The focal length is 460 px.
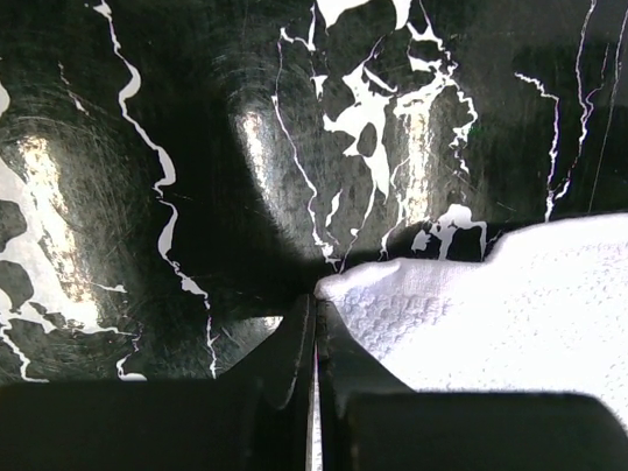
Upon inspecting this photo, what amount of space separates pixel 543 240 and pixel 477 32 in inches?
3.23

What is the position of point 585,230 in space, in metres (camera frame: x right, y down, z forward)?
(0.107, -0.002, 0.176)

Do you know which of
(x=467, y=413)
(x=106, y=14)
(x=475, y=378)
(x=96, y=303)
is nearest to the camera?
(x=467, y=413)

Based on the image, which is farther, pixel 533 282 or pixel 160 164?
pixel 533 282

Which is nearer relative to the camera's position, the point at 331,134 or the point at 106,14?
the point at 106,14

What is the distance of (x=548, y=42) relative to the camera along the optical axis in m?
0.144

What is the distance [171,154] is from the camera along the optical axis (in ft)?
0.401

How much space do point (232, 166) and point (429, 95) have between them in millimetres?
63

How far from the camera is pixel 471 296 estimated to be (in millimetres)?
165

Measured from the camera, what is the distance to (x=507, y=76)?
0.144 metres

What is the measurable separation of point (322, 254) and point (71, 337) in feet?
0.257

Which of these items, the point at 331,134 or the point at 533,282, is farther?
the point at 533,282

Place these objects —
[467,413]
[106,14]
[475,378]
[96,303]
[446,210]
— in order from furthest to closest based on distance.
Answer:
1. [475,378]
2. [446,210]
3. [96,303]
4. [106,14]
5. [467,413]

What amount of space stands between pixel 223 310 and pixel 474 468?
121mm

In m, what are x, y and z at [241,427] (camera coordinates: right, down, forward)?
(-0.006, 0.015, 0.034)

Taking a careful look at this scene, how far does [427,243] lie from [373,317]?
0.105ft

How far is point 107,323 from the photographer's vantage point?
0.134 meters

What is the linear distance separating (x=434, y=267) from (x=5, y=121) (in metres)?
0.130

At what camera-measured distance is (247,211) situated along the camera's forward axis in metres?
0.134

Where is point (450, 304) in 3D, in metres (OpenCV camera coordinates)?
(0.050, 0.025, 0.164)

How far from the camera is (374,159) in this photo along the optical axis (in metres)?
0.140

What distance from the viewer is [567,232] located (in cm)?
17.3

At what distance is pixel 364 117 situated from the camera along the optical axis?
0.441ft
